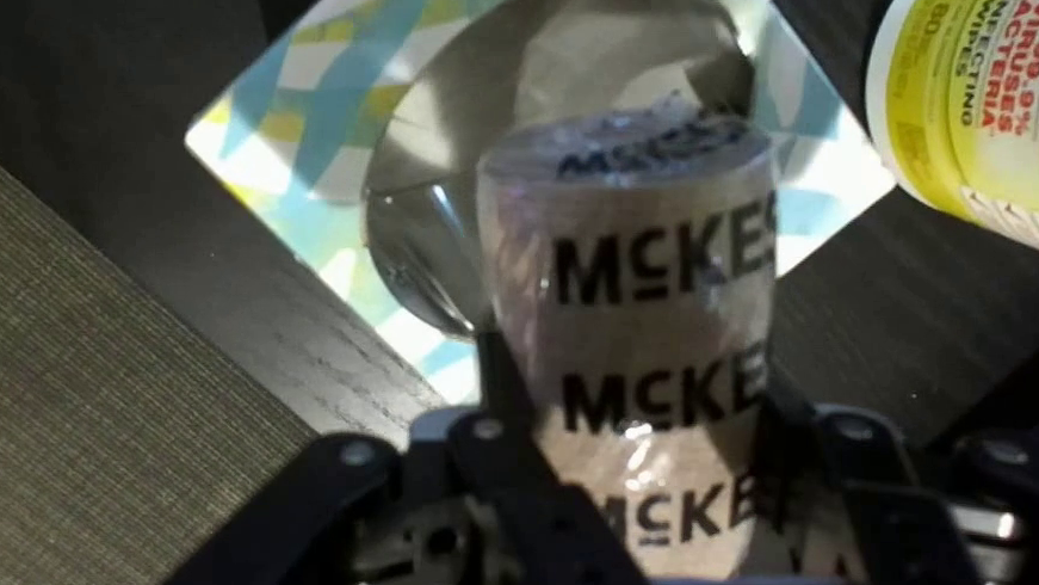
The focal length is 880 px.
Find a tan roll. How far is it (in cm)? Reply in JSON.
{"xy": [628, 219], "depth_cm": 12.9}
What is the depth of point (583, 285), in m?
0.13
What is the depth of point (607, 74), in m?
0.19
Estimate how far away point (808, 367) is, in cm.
36.5
